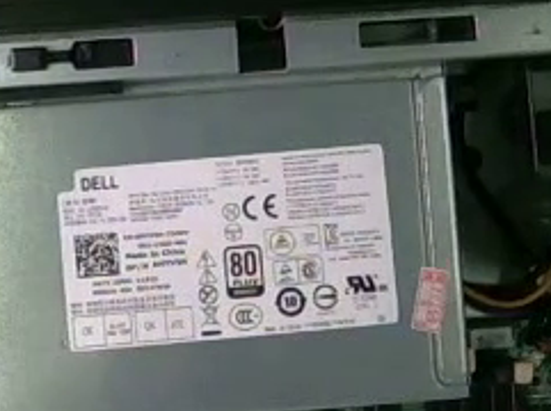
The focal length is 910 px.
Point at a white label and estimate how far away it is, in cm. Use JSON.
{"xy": [238, 245], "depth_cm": 21.3}
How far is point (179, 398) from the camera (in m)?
0.211
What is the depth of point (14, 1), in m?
0.204
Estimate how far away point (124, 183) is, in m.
0.213
